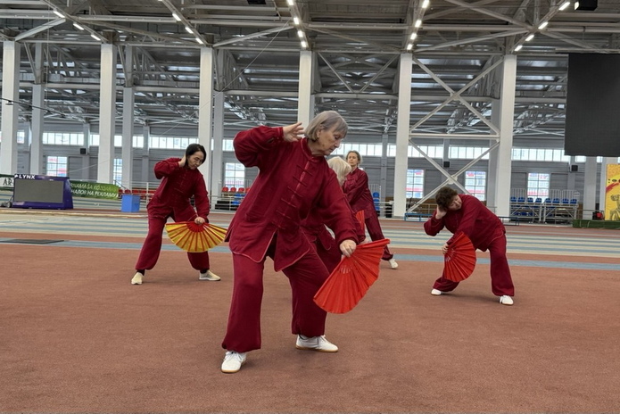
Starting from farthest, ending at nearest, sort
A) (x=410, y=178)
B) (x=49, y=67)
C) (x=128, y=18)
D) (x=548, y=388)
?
(x=410, y=178)
(x=49, y=67)
(x=128, y=18)
(x=548, y=388)

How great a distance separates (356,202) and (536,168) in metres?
49.9

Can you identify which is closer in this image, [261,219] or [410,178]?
[261,219]

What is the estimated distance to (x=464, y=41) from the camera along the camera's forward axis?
24.5m

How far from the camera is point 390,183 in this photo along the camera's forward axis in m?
55.0

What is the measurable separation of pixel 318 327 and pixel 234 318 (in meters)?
0.74

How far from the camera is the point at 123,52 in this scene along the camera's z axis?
3089cm

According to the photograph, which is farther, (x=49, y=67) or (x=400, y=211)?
(x=49, y=67)

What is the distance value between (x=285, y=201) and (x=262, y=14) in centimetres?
2321

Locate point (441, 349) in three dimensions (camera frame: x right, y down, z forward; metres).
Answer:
(1.02, 1.11, 4.34)

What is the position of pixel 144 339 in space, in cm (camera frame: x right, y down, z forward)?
(-129, 103, 436)

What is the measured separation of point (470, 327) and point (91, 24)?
2607 centimetres

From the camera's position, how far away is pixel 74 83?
34031 mm

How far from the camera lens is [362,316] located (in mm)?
5551

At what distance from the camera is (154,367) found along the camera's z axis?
12.0 ft

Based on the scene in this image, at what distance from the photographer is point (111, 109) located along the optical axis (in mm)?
28078

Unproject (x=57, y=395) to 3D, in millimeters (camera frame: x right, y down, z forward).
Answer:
(-1384, 1035, 3064)

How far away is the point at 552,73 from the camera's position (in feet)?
106

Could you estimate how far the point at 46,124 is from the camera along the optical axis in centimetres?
5706

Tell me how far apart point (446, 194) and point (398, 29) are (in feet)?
70.0

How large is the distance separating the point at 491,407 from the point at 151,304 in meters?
3.72

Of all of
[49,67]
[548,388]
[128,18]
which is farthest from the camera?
[49,67]

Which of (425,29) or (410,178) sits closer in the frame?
(425,29)
